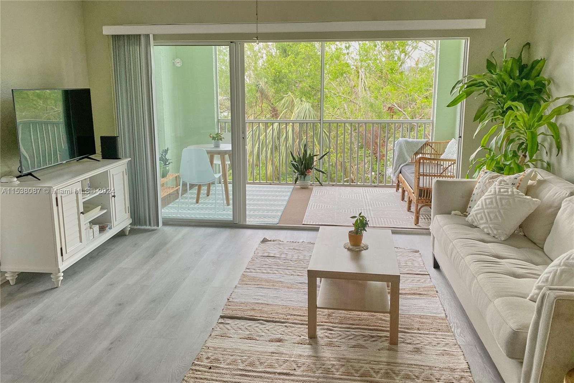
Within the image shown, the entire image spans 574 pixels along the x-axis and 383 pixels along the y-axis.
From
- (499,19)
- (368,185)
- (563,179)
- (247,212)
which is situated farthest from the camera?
(368,185)

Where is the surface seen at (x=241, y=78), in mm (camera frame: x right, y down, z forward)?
(-440, -1086, 4512)

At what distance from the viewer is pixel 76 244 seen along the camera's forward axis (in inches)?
141

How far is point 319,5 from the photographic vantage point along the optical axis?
4.25m

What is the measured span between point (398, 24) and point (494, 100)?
1.07 meters

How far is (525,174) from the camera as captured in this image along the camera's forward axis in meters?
3.18

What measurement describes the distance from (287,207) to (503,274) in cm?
340

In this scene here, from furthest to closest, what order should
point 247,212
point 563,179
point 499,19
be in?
point 247,212 → point 499,19 → point 563,179

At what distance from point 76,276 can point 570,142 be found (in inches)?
150

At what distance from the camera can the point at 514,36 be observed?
4.13 meters

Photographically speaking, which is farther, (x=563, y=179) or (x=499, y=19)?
(x=499, y=19)

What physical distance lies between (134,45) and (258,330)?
10.2 feet

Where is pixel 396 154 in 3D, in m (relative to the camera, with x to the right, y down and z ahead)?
(1.40, -0.47, 6.01)

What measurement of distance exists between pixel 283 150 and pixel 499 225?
14.3ft

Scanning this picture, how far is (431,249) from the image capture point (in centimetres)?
397

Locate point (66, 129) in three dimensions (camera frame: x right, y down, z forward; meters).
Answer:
(-1.85, -0.52, 3.95)

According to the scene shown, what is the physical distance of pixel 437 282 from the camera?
3.41 meters

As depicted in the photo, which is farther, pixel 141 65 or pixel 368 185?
pixel 368 185

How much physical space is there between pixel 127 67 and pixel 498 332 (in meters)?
3.94

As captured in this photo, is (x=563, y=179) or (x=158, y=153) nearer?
(x=563, y=179)

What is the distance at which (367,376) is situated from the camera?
2264mm

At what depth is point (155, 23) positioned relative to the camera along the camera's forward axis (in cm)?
445

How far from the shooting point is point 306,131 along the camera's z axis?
6.90m
